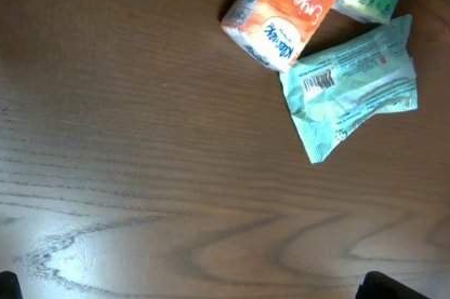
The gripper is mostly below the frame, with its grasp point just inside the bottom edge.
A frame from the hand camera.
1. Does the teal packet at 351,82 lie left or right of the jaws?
Right!
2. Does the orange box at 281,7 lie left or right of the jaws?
Right!
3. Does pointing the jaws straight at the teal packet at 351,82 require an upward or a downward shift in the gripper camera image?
It has to go up to point at the teal packet at 351,82.
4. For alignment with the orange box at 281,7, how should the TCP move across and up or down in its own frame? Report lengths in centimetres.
The sideways and vertical offset from the gripper's axis to the orange box at 281,7 is 6.0cm to the right and 6.7cm up.
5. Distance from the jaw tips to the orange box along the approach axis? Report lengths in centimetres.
Roughly 17.0cm ahead of the tips.
